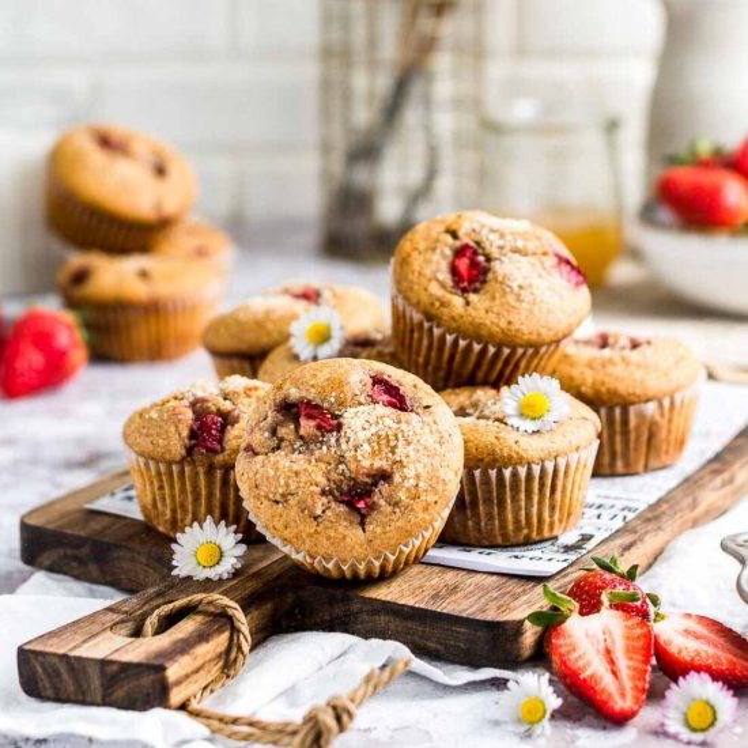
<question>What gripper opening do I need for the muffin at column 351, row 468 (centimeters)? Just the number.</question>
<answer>6.8</answer>
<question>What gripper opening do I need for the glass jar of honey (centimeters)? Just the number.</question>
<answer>7.8</answer>
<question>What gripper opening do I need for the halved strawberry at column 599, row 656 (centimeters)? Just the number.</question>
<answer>2.9</answer>
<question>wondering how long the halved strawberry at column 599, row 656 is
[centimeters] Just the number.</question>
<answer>4.4</answer>
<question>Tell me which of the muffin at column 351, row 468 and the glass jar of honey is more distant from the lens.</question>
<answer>glass jar of honey</answer>
